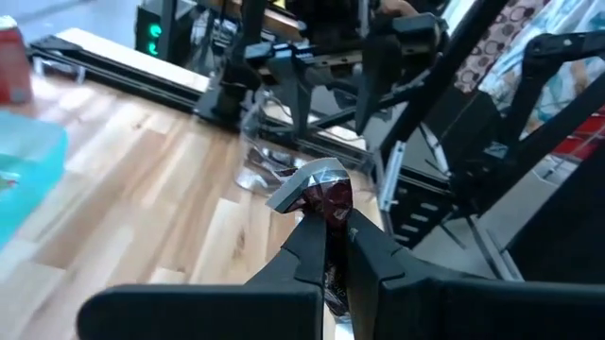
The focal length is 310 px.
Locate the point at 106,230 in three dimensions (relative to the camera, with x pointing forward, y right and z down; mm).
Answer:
(392, -256, 75)

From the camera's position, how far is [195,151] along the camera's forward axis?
56.5 cm

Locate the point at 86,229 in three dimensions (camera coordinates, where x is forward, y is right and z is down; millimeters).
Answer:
(383, -275, 73)

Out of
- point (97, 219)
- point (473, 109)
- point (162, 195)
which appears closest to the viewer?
point (97, 219)

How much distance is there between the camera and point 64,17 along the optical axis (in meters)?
2.42

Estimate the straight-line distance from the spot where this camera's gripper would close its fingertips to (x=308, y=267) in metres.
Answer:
0.04

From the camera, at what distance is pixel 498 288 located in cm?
3.6

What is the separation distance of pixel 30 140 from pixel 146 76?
28.8 centimetres

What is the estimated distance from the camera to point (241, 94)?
627mm

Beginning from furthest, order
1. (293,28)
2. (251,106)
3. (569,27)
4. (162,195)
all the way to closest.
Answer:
(569,27) > (293,28) > (251,106) > (162,195)

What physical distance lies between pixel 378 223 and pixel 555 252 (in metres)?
1.89

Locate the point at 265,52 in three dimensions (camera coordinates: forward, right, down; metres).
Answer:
(0.302, -0.039, -0.119)

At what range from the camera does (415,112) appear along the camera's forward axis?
625 millimetres

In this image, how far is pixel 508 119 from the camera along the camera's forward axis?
647 millimetres

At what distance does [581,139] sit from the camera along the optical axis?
10.922ft

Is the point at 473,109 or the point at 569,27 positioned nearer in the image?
the point at 569,27

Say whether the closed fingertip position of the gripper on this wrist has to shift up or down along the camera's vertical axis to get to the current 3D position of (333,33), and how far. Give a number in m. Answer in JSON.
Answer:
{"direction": "up", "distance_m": 0.149}

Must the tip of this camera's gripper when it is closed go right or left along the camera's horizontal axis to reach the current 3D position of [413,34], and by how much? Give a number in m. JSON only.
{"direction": "right", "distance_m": 0.081}

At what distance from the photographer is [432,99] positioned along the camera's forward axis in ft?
1.99

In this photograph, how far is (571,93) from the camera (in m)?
1.94

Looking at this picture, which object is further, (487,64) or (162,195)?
(487,64)

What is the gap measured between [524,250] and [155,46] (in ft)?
9.28

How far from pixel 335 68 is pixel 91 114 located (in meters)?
0.47

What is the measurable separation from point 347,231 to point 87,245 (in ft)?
1.32

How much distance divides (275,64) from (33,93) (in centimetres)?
47.7

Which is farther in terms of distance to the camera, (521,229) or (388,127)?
(521,229)

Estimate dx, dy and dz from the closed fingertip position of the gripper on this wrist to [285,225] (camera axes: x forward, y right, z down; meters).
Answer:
(0.406, -0.043, 0.069)
